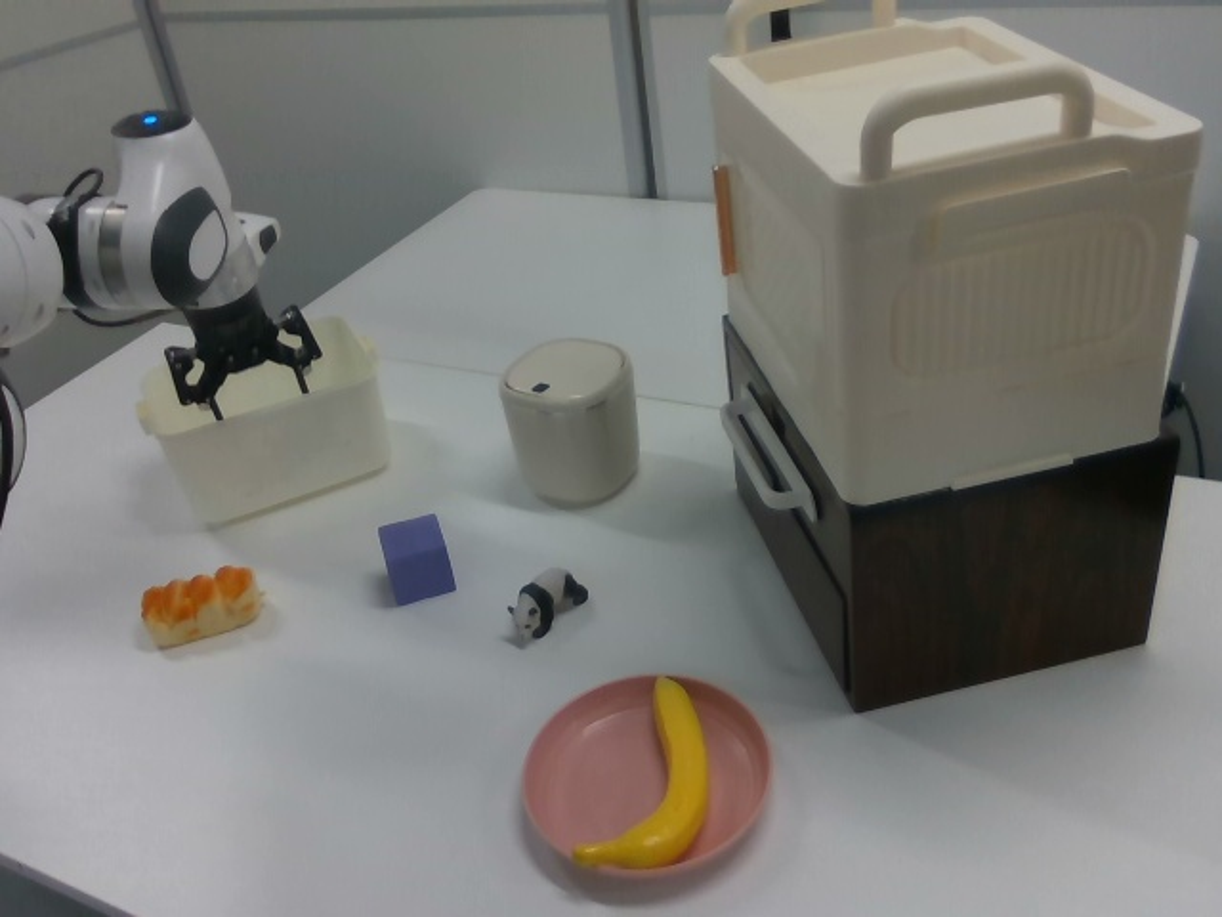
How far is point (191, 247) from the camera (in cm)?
99.3
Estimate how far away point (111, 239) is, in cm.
96.9
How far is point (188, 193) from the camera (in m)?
1.011
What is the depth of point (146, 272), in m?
0.973
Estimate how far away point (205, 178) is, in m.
1.039
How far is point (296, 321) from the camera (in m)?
1.208
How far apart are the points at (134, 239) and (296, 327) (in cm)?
26.0
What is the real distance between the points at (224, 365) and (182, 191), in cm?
23.3
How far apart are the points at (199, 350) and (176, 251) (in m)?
0.220
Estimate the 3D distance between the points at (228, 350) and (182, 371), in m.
0.050
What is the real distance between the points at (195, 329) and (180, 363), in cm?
4.4
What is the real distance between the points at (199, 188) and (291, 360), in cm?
24.9
